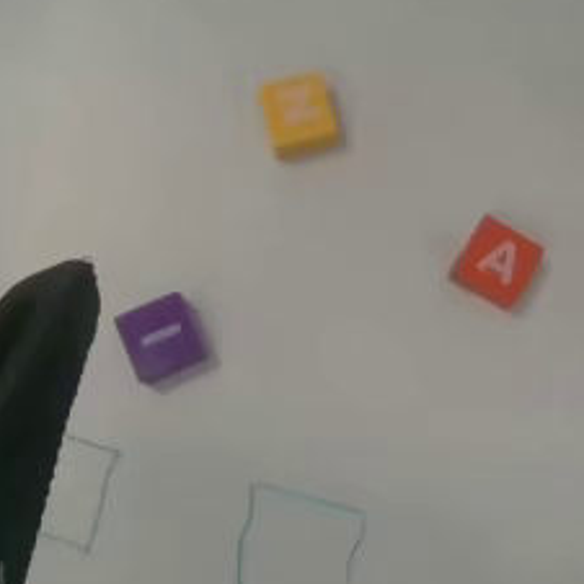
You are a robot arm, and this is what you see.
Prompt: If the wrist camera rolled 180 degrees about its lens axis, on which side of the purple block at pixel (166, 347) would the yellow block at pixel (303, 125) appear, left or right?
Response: left

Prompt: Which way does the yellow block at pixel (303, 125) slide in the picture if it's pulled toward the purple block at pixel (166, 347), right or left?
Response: left

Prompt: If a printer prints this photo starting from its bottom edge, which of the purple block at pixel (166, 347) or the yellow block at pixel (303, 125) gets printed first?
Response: the purple block

